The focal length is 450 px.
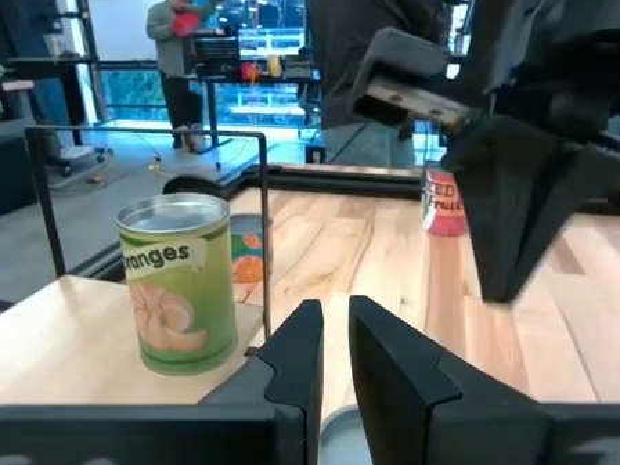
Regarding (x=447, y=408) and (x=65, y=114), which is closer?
(x=447, y=408)

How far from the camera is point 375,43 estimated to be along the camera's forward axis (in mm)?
193

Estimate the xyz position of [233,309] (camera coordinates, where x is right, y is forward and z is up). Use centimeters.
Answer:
(-5.1, 29.2, -5.1)

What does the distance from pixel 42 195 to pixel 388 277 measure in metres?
0.344

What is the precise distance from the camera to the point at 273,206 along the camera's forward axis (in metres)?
0.706

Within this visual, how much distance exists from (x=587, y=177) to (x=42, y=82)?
15.423ft

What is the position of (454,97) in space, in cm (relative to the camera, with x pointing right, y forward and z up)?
(6.7, 21.0, 6.2)

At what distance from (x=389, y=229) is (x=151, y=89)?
4.914 metres

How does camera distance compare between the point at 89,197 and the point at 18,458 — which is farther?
the point at 89,197

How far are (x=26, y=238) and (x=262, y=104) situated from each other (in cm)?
277.0

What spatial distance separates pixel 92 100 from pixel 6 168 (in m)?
1.864

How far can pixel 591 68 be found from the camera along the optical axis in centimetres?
19.7

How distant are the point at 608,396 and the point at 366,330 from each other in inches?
12.91

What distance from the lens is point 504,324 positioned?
409 mm

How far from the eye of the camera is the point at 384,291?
0.463 metres

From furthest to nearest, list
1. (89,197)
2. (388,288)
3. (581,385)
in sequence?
(89,197) → (388,288) → (581,385)

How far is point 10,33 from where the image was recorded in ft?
12.886

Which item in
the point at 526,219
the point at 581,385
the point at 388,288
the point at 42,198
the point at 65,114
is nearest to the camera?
the point at 526,219

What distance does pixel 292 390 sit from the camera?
6.2cm

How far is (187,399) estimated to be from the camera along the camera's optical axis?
0.254 m

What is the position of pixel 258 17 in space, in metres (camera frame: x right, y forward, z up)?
(-0.496, 4.254, 2.042)

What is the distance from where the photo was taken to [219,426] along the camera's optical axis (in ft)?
0.114

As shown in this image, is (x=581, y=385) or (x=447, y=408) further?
(x=581, y=385)
